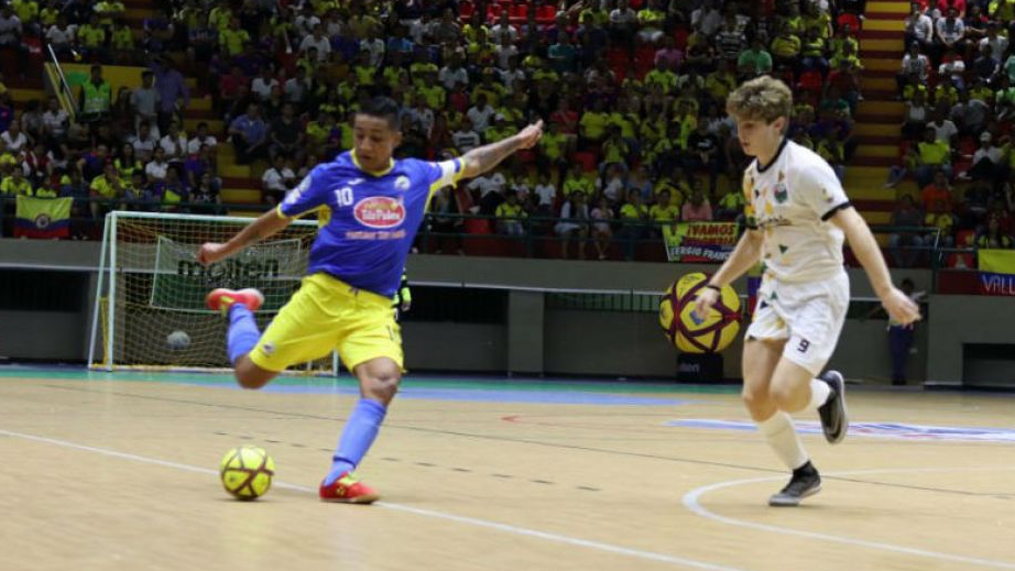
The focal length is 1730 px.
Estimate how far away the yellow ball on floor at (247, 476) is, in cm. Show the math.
Edge pixels: (218, 473), (275, 473)
Actual span ≈ 27.7 cm
Apparent span = 275 - 218 = 57 px
Distance = focal length * actual span / apparent span = 1730 * 27.7 / 57 = 840.7 cm
